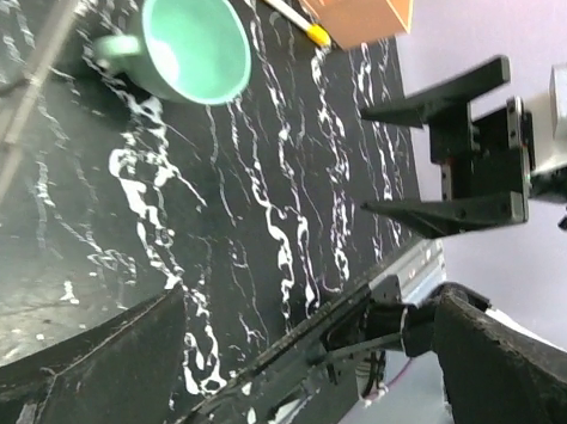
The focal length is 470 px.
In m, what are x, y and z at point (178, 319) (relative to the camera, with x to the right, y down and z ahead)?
(-0.032, 0.033, 0.144)

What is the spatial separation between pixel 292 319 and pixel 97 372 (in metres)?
0.411

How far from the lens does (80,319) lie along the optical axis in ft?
1.030

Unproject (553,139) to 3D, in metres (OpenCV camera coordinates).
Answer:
(0.198, -0.054, 0.333)

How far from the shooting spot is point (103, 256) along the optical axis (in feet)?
1.085

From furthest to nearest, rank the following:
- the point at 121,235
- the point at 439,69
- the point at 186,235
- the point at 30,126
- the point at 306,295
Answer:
the point at 439,69 > the point at 306,295 > the point at 186,235 > the point at 121,235 > the point at 30,126

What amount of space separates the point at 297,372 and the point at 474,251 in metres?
0.444

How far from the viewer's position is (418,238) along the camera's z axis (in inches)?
30.16

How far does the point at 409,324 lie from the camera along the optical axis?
21.07 inches

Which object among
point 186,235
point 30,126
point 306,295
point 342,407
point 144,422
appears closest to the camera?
point 144,422

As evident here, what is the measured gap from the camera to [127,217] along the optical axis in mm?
348

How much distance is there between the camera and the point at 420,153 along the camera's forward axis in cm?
77.6

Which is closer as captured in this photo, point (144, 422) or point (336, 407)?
point (144, 422)

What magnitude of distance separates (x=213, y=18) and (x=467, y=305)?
31.4 cm

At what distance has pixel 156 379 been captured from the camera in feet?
0.398

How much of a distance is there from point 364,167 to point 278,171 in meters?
0.186

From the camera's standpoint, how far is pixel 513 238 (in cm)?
74.3

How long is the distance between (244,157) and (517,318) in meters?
0.588

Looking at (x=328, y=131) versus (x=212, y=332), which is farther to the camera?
(x=328, y=131)

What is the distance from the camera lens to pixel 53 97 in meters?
0.312

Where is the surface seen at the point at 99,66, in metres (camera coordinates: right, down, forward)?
(-0.127, -0.101, 0.340)

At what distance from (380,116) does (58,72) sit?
0.247m

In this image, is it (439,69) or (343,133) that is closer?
(343,133)
